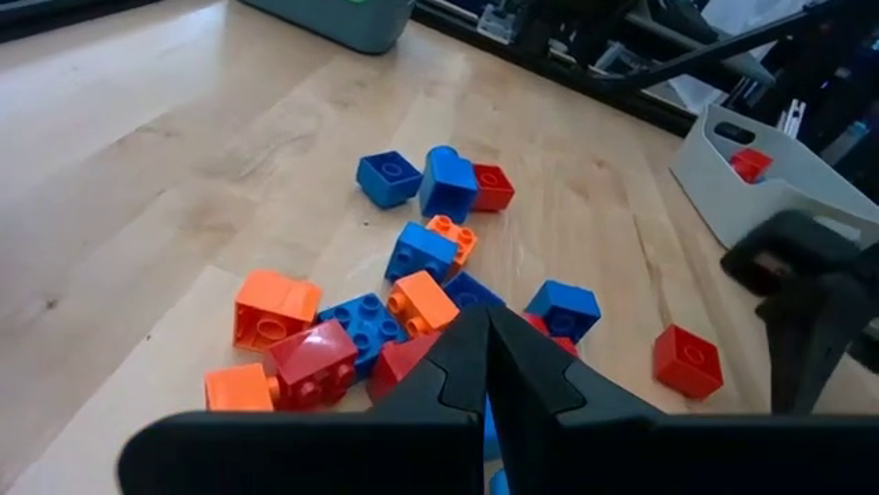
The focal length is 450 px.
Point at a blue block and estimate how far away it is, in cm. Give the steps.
Location: (563, 303)
Endpoints: (541, 286), (588, 329)
Apparent size = sqrt((588 - 541)^2 + (329 - 286)^2) = 64 px
Actual size: about 3.6 cm
Distance from the camera = focal length * actual size / apparent size = 450 * 3.6 / 64 = 25.3 cm
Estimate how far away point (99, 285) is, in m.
0.194
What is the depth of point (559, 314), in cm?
24.6
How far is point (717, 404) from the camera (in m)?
0.276
